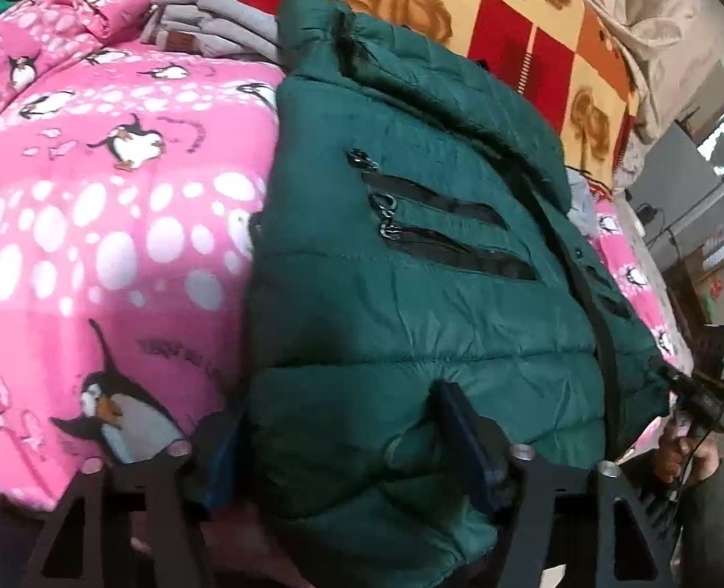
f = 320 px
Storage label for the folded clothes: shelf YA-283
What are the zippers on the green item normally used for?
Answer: They are used to open and close parts of it, such as pockets.
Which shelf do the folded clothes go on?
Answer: The folded clothes go on shelf YA-283.
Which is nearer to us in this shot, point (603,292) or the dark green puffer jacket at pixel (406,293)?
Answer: dark green puffer jacket at pixel (406,293)
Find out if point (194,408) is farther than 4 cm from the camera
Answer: Yes
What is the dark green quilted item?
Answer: A puffer jacket.
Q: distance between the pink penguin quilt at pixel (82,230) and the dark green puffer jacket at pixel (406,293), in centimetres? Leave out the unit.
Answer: 13.6
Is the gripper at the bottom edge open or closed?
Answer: It is open.
